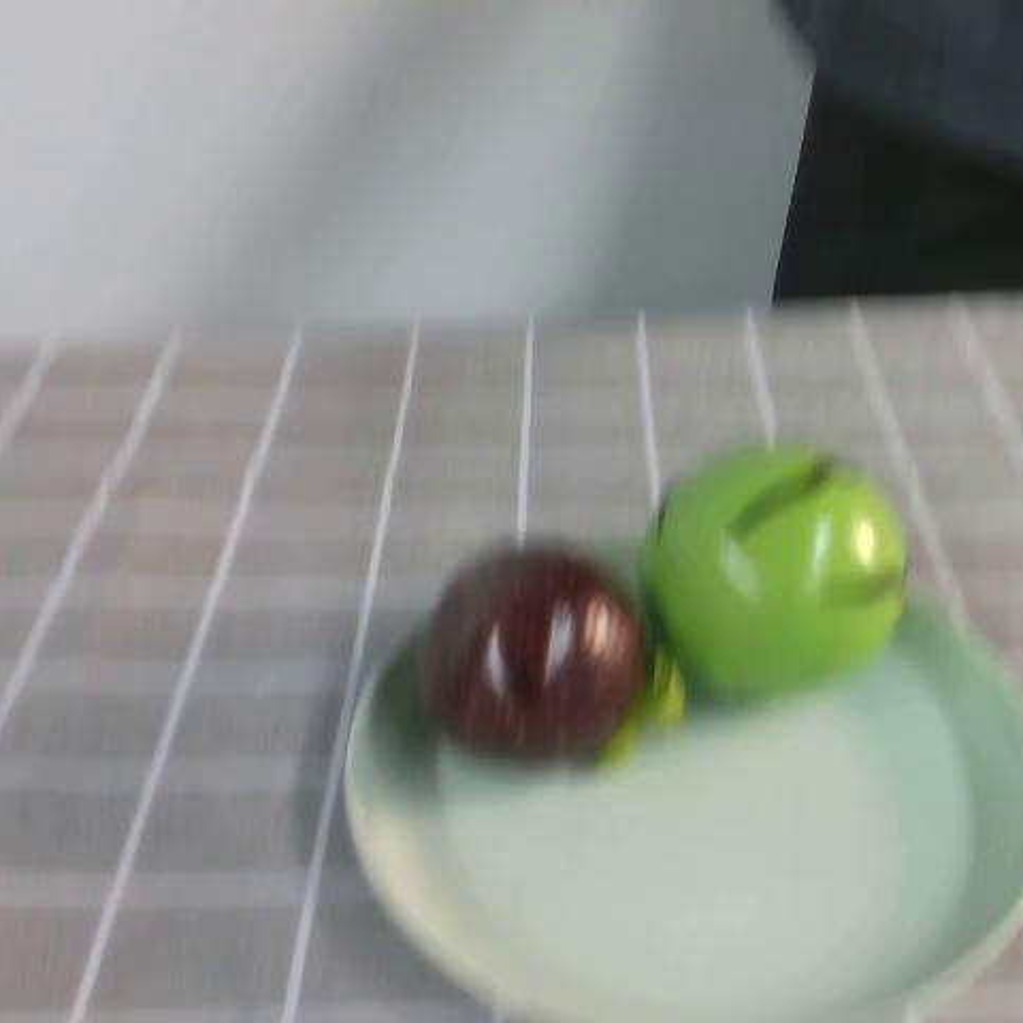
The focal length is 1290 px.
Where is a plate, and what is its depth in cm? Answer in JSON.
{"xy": [823, 853], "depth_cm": 35.2}
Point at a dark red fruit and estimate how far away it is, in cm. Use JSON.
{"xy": [536, 648], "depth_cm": 33.7}
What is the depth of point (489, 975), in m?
0.31
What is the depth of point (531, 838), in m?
0.35
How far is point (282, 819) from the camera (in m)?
0.36
